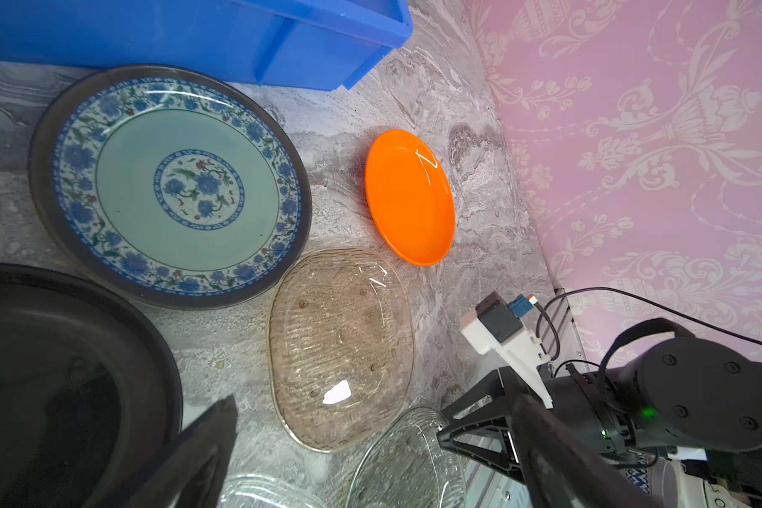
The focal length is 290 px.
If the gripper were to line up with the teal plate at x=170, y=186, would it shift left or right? Left, as far as I can tell.
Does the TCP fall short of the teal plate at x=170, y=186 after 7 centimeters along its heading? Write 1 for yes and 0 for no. 1
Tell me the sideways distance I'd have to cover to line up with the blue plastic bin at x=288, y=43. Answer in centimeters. Roughly 6.0 centimeters to the left.
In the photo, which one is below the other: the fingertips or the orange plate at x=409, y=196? The fingertips appear below the orange plate at x=409, y=196 in the photo.
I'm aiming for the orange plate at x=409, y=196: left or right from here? Looks like right.
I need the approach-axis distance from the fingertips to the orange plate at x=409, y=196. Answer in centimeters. 27.0 centimeters from the fingertips.
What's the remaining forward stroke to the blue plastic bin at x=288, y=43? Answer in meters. Roughly 0.175 meters ahead of the tips.
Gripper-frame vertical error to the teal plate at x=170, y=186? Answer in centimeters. Move the gripper 3.9 centimeters up.
